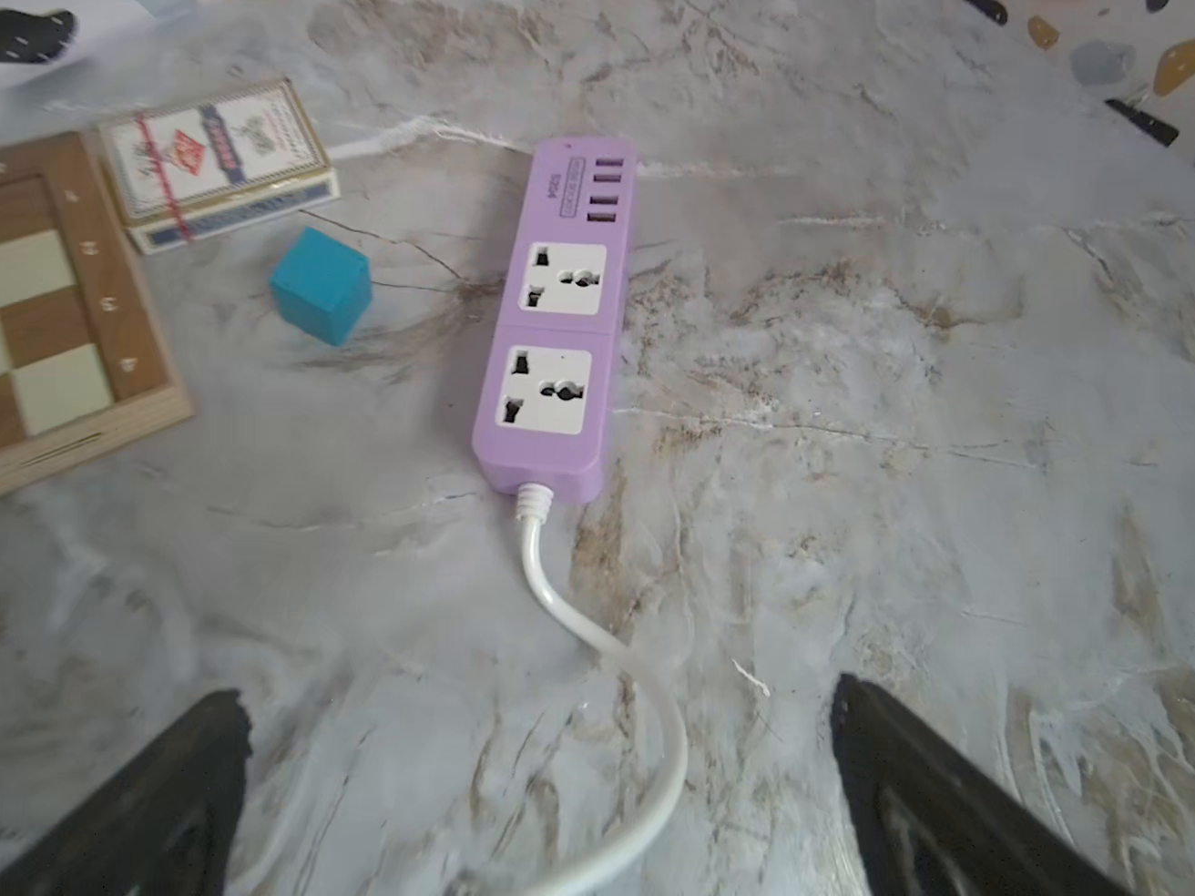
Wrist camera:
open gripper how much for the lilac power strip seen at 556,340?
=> 5.0 centimeters
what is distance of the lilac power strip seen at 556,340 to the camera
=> 24.7 centimeters
